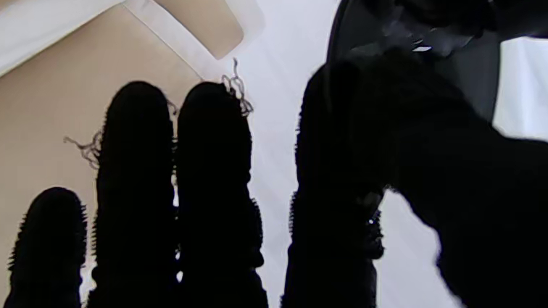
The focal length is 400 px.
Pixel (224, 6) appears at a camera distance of 525 mm.
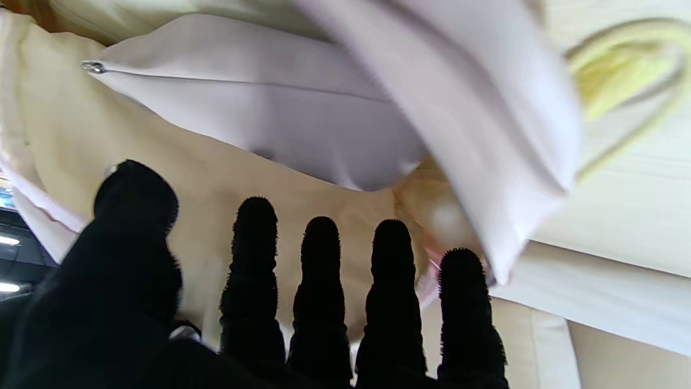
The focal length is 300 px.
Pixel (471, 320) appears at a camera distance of 110 mm.
